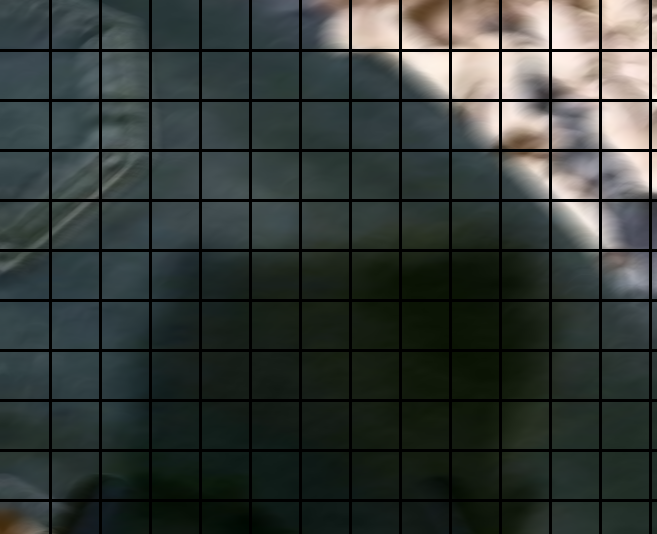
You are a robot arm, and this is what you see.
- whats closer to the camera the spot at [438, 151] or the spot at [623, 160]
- In the comparison between the spot at [438, 151] and the spot at [623, 160], the closer to the camera is the spot at [438, 151].
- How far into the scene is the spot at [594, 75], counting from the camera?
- The range from the camera to the spot at [594, 75] is 0.199 meters.
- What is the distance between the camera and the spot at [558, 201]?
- The spot at [558, 201] lies at roughly 0.176 meters from the camera.
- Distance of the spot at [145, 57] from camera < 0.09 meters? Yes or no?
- No.
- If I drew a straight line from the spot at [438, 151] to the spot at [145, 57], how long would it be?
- The distance separating the spot at [438, 151] and the spot at [145, 57] is roughly 0.102 meters.
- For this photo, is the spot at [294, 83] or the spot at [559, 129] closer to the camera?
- Comparing how far the spot at [294, 83] and the spot at [559, 129] are from the camera, the nearer is the spot at [294, 83].
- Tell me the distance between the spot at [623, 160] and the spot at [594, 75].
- In the real scene, the spot at [623, 160] and the spot at [594, 75] are separated by 0.042 meters, point to point.
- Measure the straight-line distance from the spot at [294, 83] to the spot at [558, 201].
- In the real scene, the spot at [294, 83] and the spot at [558, 201] are separated by 0.103 meters, point to point.
